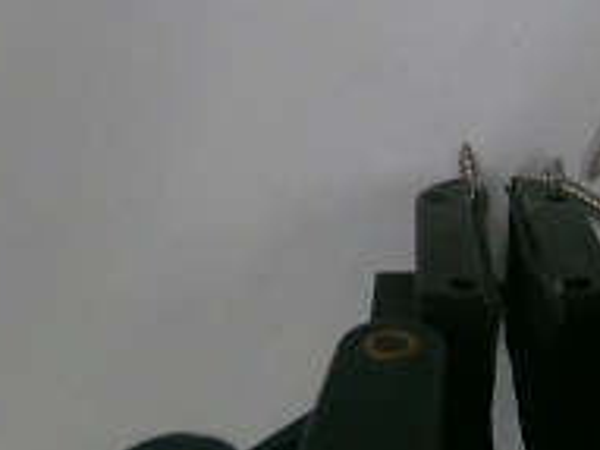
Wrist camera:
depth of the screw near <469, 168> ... 4.2 in
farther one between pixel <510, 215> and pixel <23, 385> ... pixel <23, 385>
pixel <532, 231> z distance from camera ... 3.1 in
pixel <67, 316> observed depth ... 4.8 in
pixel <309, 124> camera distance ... 4.4 in
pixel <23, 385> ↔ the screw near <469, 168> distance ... 3.2 in
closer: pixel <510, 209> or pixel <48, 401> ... pixel <510, 209>
